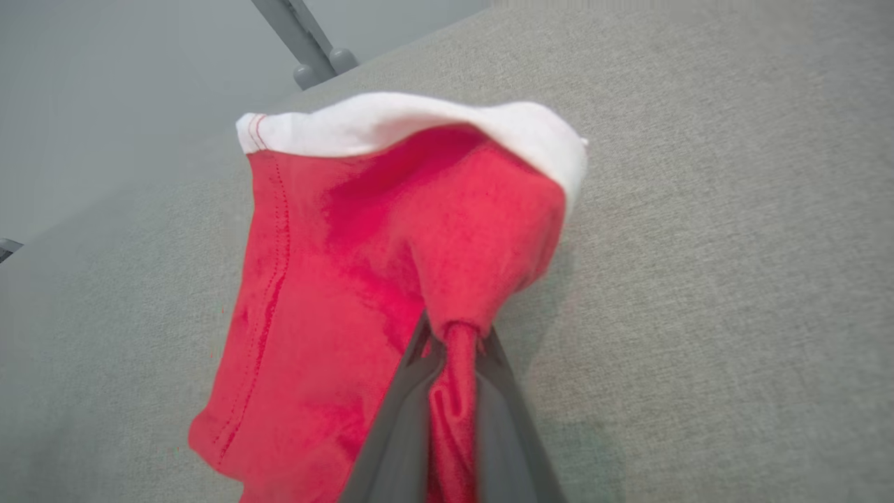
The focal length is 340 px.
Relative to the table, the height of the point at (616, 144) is 0.000 m.
